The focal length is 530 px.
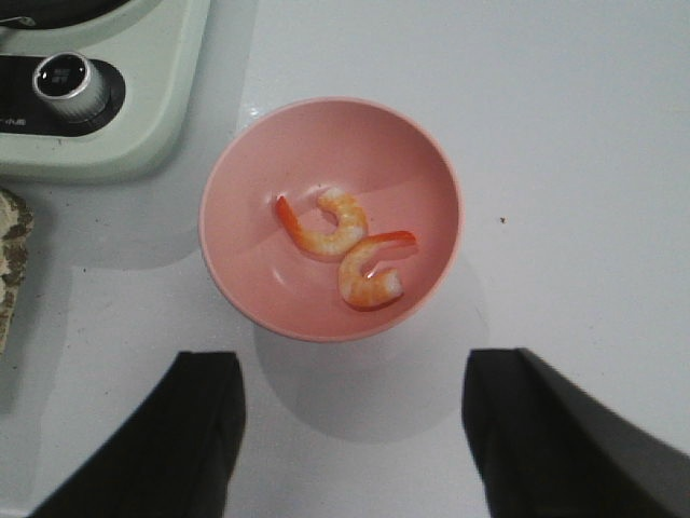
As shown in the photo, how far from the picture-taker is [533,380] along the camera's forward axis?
97 millimetres

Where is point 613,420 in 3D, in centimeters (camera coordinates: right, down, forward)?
(4.2, 2.7, 8.3)

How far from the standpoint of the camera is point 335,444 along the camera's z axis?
288 mm

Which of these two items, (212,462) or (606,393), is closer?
(212,462)

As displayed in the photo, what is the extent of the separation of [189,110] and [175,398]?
307 mm

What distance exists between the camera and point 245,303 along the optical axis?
0.26m

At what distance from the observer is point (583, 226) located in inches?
12.66

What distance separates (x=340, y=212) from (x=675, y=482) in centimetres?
25.9

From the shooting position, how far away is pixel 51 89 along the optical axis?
281mm

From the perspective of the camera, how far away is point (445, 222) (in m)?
0.28

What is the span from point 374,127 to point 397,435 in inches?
6.64

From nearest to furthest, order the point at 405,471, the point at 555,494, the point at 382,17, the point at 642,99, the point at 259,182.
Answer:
the point at 555,494
the point at 405,471
the point at 259,182
the point at 642,99
the point at 382,17

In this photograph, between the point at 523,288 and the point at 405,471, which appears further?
the point at 523,288

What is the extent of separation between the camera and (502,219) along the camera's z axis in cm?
32.5

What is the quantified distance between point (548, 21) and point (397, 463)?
0.31 meters

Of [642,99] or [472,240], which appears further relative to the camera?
[642,99]

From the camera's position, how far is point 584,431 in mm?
79

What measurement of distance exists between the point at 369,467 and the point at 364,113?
19.0 cm

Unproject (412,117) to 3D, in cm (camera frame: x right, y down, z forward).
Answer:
(4.7, -8.6, 35.4)

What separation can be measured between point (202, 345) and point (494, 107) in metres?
0.24

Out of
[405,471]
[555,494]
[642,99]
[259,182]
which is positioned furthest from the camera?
[642,99]

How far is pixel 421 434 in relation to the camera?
28.7 centimetres

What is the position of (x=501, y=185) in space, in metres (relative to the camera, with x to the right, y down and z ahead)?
(0.100, -0.038, 0.333)
